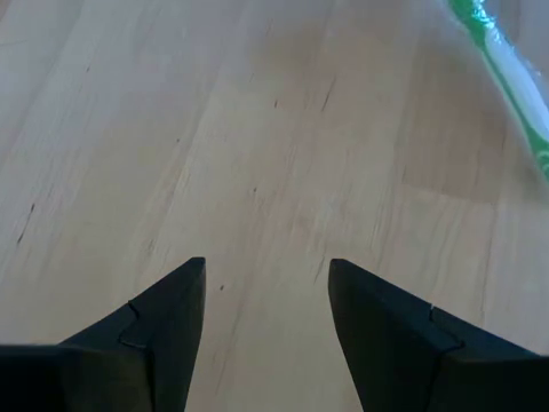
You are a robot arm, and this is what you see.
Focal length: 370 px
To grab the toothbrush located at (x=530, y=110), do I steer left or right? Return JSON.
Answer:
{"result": "right"}
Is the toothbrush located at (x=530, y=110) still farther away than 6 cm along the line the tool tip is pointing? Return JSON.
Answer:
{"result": true}
